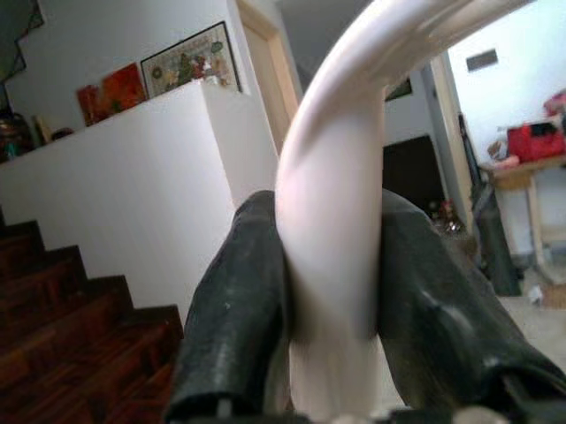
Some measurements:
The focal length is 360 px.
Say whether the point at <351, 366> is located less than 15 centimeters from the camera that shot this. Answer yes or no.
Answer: Yes.
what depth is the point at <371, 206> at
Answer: About 6.6 centimeters.
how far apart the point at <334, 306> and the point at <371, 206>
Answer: About 2.2 centimeters.
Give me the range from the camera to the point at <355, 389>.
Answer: About 7.7 centimeters.
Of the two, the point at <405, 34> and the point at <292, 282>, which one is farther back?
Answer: The point at <405, 34>.
